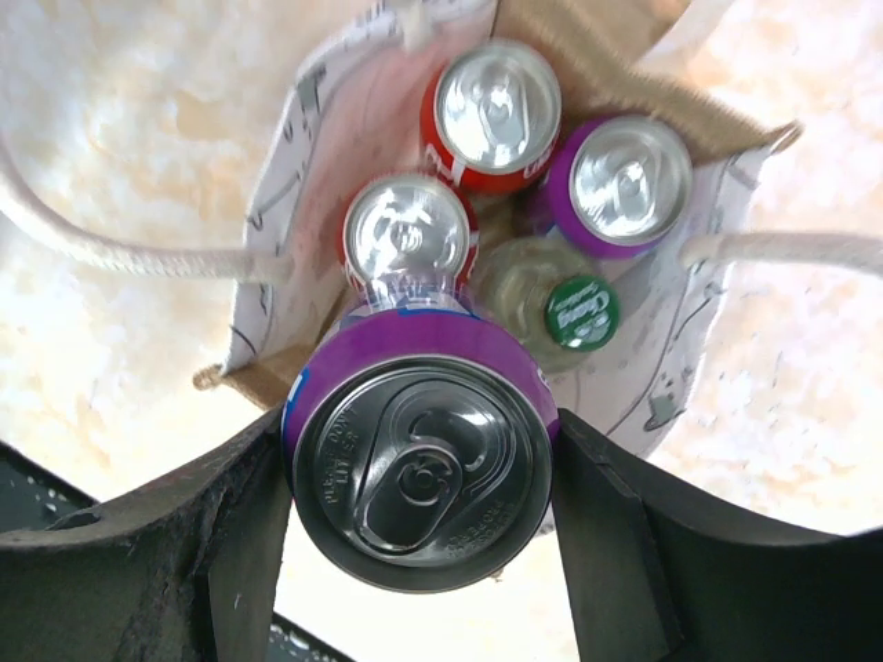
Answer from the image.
Q1. Could you tell me the width of the purple aluminium drink can at (421, 414)? No need to be exact. Don't use digits.
A1. sixty-two millimetres

Q2. Which is the closer of the two, the purple aluminium drink can at (421, 414) or the red can at (409, 221)?
A2. the purple aluminium drink can

Q3. Distance from the red can at (409, 221) to the purple aluminium drink can at (421, 414)? No need to be exact. Don't use digits.
A3. one hundred thirty-six millimetres

